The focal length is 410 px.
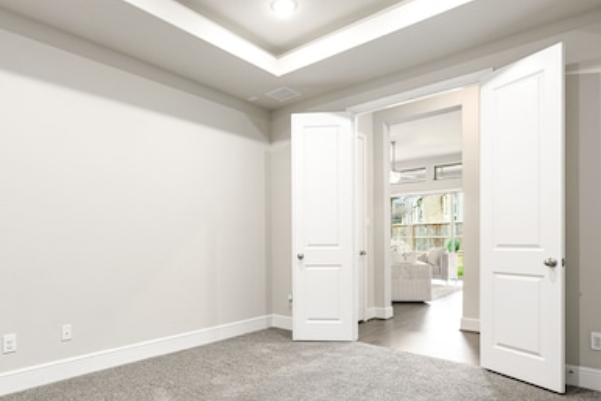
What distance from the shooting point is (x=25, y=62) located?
292 cm

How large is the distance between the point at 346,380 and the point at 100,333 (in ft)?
6.52

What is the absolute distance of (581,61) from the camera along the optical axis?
3225 millimetres

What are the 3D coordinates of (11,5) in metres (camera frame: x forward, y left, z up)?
(2.80, 1.99, 1.33)

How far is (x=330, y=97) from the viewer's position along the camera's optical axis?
185 inches

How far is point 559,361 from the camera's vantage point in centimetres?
282

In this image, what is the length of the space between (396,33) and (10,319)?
3.55 m

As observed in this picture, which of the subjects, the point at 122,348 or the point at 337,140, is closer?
the point at 122,348

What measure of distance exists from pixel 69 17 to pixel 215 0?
3.55 ft

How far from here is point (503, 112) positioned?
336cm

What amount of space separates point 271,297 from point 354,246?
4.26 feet

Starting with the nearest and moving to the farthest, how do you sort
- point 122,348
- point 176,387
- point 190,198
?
point 176,387, point 122,348, point 190,198

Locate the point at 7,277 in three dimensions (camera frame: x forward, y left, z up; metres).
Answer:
(2.63, 2.04, -0.53)

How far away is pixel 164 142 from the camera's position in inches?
151

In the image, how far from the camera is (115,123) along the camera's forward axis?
3449 millimetres

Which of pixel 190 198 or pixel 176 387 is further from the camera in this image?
pixel 190 198

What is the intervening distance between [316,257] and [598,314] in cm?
229

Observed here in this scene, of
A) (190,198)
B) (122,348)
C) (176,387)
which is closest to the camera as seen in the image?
(176,387)

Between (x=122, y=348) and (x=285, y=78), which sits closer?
(x=122, y=348)

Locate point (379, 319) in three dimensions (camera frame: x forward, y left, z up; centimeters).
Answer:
(557, -104, -163)

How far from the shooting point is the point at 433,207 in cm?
1187

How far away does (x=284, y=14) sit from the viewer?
3.57 m

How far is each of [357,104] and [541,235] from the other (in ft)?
7.18
